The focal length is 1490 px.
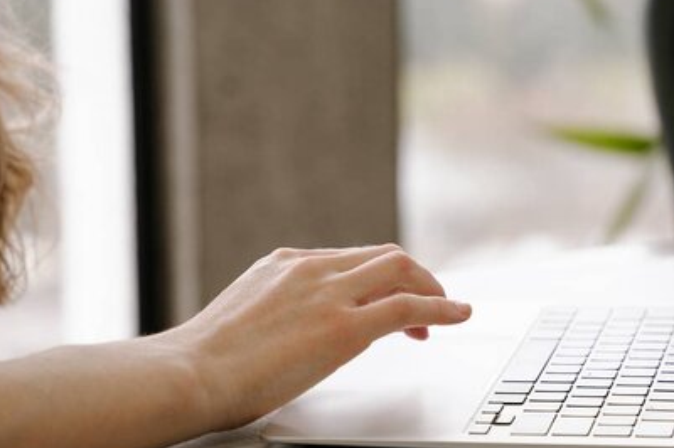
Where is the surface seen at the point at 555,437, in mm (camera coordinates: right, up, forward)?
(111, -109, 756)

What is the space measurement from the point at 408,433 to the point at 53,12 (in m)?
1.77

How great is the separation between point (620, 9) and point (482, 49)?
1.00 feet

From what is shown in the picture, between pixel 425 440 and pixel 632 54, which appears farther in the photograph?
pixel 632 54

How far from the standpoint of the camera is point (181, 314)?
8.03ft

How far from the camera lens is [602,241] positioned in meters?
3.04

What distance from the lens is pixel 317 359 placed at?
2.72 feet

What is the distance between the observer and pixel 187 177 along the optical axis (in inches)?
95.3

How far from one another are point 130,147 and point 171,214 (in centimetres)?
13

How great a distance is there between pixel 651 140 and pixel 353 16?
57 cm

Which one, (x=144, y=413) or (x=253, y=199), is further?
(x=253, y=199)

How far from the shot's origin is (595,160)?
3.22 meters

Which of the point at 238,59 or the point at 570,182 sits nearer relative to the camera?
the point at 238,59

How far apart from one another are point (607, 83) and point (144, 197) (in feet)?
3.87

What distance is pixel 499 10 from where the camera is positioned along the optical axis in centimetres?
307

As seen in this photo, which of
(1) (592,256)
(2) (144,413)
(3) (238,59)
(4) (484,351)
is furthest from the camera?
(3) (238,59)

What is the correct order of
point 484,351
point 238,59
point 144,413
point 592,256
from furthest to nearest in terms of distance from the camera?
point 238,59
point 592,256
point 484,351
point 144,413

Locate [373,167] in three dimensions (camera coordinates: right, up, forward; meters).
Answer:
(0.06, 0.10, 2.64)

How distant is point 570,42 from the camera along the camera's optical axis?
10.3 feet

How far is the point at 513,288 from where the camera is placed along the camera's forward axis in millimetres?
1226

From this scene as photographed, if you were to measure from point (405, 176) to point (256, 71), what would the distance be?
46cm

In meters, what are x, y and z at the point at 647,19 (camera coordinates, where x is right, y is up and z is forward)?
(0.37, 0.24, 1.74)

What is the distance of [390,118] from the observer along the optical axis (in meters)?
2.64
